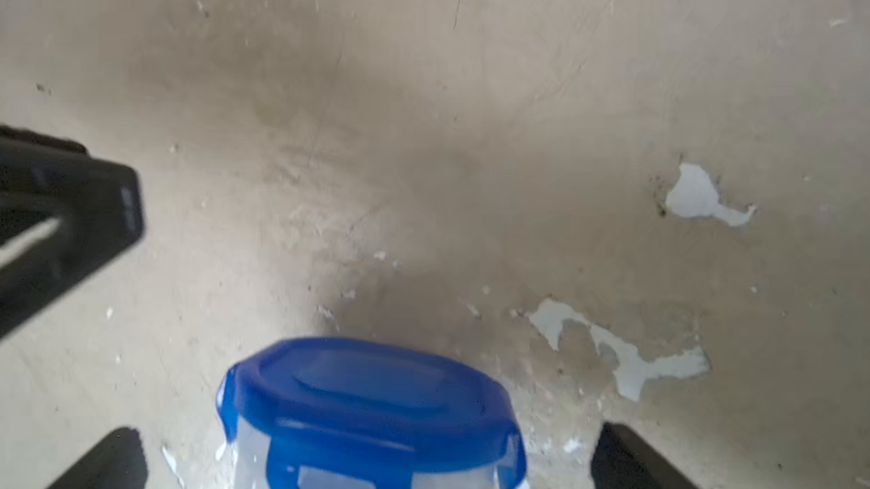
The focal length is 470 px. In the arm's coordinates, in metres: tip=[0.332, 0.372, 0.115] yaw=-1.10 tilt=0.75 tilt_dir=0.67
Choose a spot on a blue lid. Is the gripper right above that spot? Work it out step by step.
Blue lid: pixel (370, 412)
Where the gripper would land: (377, 439)
Error right in the picture ≈ -0.004 m
Error up in the picture ≈ 0.004 m
Picture right, in the arm's axes = (cos(yaw), sin(yaw)) = (cos(-1.10), sin(-1.10)) = (0.454, -0.891)
Picture up, in the arm's axes = (-sin(yaw), cos(yaw)) = (0.891, 0.454)
Move = error right * picture right + error up * picture up = -0.004 * (0.454, -0.891) + 0.004 * (0.891, 0.454) = (0.002, 0.005) m
New position = tip + move = (0.332, 0.372) + (0.002, 0.005) = (0.334, 0.377) m
Length of the move = sqrt(0.002^2 + 0.005^2) = 0.005 m
Lined up (within 0.02 m)? 0.005 < 0.02, so yes
